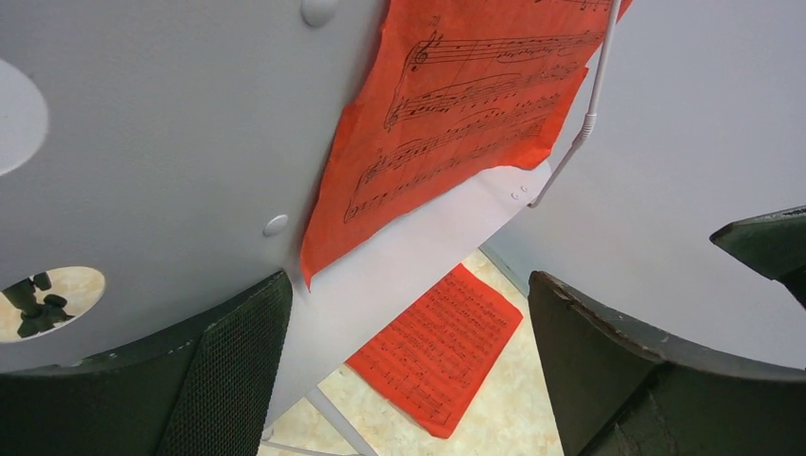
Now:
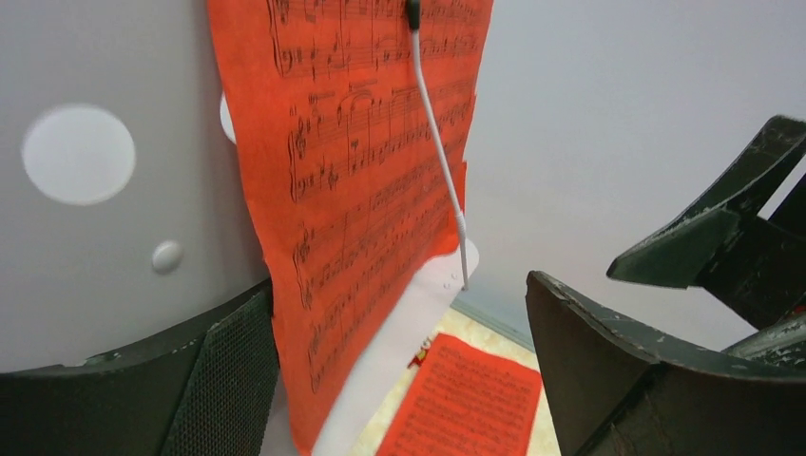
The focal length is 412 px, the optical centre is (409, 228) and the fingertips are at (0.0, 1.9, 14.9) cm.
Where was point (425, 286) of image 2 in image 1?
[490, 187]
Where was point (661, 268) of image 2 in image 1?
[769, 250]
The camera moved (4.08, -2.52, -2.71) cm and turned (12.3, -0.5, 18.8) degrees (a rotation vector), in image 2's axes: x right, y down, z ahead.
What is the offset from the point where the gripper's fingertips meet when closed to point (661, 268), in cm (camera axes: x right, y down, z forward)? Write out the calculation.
In image 1: (769, 250)
Lens distortion: small
Corrected for the turn = (769, 250) rotated by (-12.3, 0.5, -18.8) degrees = (779, 218)
Parallax in x = 779 − 661 = 118 px
Pixels from centre = 779 − 409 = 370 px
Depth = (focal length × move right − pixels from centre × move ahead) ÷ parallax = (412 × 4.08 − 370 × (-2.71)) ÷ 118 = (1680.96 − (-1002.7)) ÷ 118 = 2683.66 ÷ 118 = 22.7 cm
Right of the camera = (x − centre x) × depth ÷ focal length = (661 − 409) × 22.7 ÷ 412 = 13.9 cm
Down from the camera = (y − centre y) × depth ÷ focal length = (268 − 228) × 22.7 ÷ 412 = 2.2 cm
Offset = (right, down, depth) − fingertips = (13.9, 2.2, 22.7) − (0.0, 1.9, 14.9) = (13.9, 0.3, 7.8) cm
Is that point where the fingertips would close? no
